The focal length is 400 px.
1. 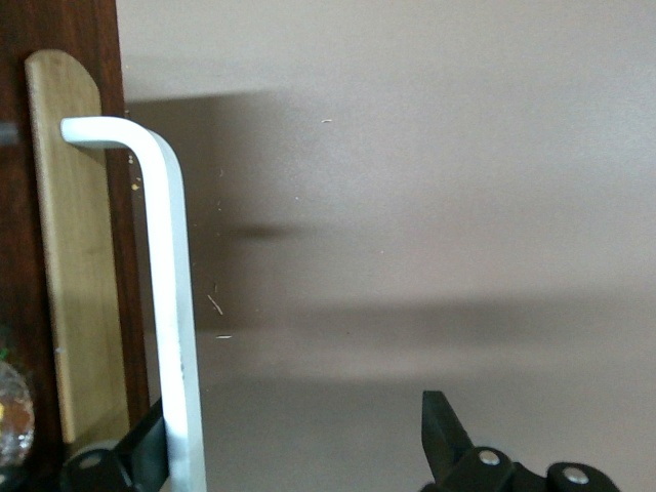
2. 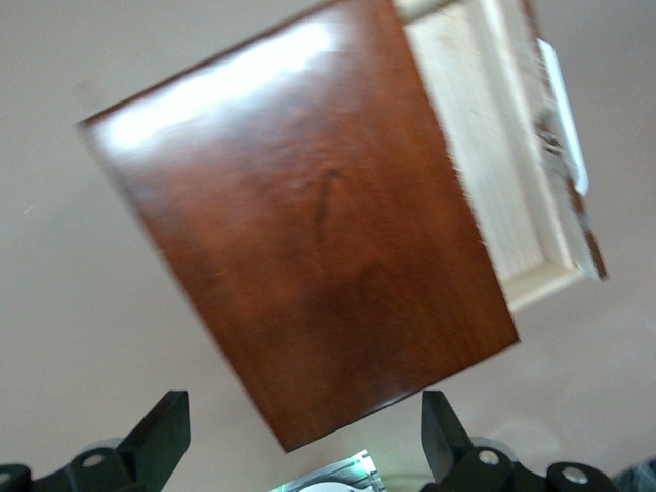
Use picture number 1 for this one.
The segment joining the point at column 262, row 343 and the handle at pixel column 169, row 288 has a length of 17.0 cm.
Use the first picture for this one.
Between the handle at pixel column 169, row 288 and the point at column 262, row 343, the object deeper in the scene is the point at column 262, row 343.
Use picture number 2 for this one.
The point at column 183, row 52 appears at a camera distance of 47.6 cm.
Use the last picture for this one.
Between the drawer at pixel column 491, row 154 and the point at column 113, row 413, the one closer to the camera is the drawer at pixel column 491, row 154.
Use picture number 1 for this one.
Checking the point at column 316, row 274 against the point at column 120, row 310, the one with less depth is the point at column 120, row 310.
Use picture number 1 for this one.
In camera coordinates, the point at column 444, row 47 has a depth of 25.9 cm.
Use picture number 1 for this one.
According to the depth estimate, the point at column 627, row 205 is 26.0 cm from the camera.
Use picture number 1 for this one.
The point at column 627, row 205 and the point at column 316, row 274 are 21.2 cm apart.
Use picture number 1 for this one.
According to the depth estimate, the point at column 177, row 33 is 26.9 cm from the camera.
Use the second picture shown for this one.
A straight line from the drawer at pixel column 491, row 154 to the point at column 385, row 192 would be 16.2 cm long.
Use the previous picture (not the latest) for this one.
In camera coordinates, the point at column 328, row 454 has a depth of 28.7 cm.
